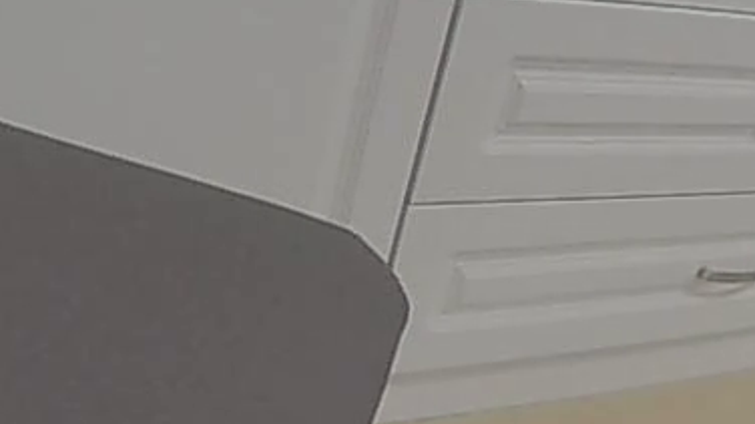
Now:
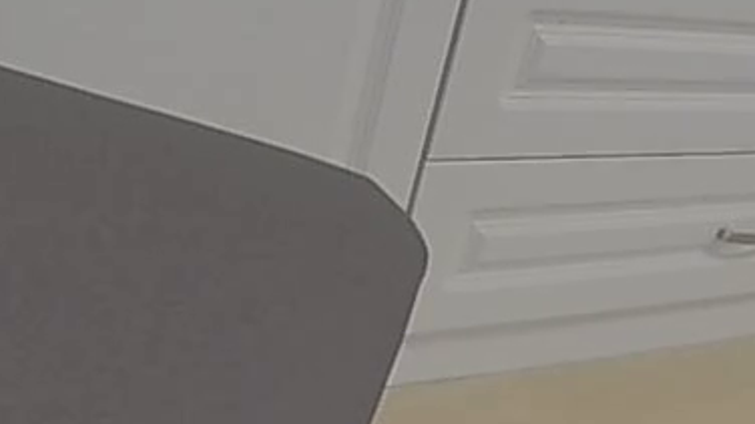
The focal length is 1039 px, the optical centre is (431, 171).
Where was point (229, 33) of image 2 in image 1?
[216, 81]
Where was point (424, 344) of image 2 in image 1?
[408, 384]
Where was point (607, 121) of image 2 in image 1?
[587, 164]
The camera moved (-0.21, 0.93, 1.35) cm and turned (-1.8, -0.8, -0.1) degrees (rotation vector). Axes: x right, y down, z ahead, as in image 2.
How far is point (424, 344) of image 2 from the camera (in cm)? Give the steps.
Match in image 1: (408, 384)
Lens distortion: small
Corrected for the turn = (408, 384) rotated by (1.8, 0.8, 0.1) degrees = (422, 350)
Parallax in y = 350 - 344 = 6 px, too small to triangulate
Estimated depth: about 94.7 cm
